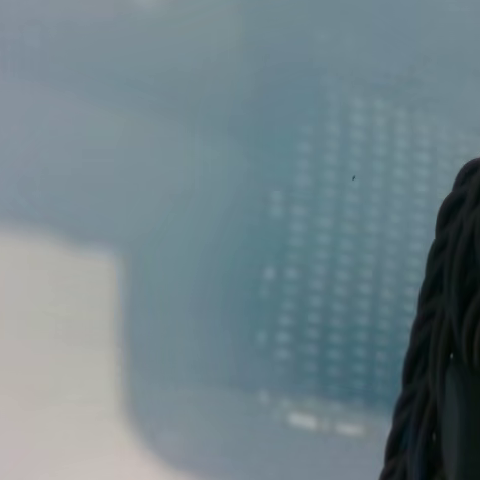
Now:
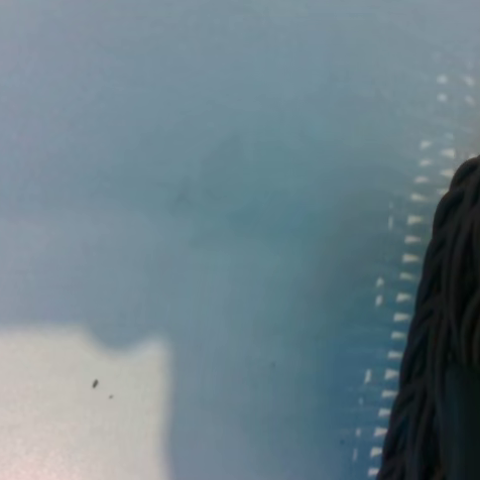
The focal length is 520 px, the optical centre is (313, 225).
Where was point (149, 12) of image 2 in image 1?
out of view
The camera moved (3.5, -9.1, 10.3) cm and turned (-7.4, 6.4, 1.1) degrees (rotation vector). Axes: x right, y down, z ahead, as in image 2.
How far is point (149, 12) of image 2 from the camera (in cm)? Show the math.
Same point in image 1: out of view, so can't triangulate
Depth ≈ 14.2 cm
